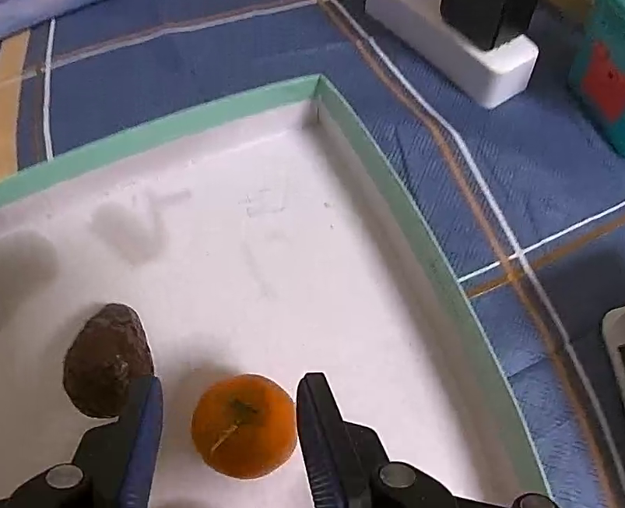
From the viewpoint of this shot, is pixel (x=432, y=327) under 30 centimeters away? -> yep
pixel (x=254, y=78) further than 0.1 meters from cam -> yep
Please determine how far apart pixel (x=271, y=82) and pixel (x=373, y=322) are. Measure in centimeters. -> 14.8 centimeters
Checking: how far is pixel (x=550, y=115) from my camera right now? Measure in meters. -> 0.253 meters
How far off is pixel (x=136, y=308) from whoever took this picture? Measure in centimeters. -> 18.8 centimeters
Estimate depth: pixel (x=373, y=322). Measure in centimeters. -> 18.9 centimeters
